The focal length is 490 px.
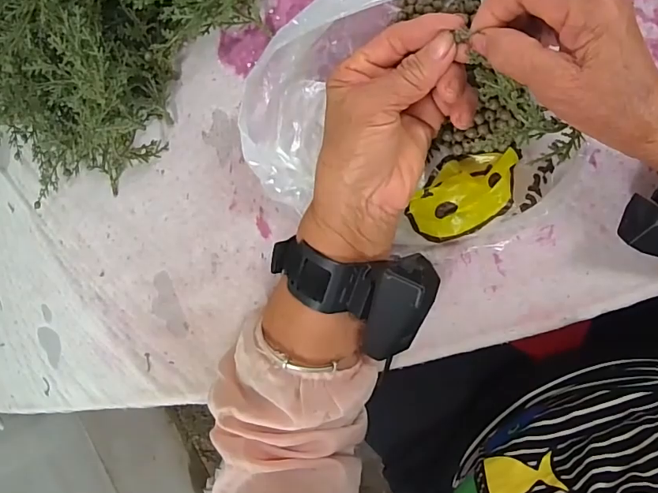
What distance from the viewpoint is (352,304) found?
295mm

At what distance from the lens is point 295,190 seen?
0.313 m

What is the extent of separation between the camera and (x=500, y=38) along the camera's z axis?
8.13 inches

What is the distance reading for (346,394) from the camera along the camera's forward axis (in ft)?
1.008

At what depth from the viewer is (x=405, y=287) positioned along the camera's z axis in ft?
0.858

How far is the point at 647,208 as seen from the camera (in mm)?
224

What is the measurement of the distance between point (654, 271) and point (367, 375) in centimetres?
20.7

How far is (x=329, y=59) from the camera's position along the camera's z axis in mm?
297

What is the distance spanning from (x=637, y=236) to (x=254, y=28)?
0.306 m

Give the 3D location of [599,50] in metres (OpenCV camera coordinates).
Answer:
(0.113, -0.085, 0.172)

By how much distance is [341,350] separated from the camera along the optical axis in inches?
12.10

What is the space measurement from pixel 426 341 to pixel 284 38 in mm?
220

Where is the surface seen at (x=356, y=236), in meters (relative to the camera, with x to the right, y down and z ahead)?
(0.016, -0.005, 0.276)

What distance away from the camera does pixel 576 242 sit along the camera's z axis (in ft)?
0.931

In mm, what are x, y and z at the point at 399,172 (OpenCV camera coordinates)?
(40, -41, 268)
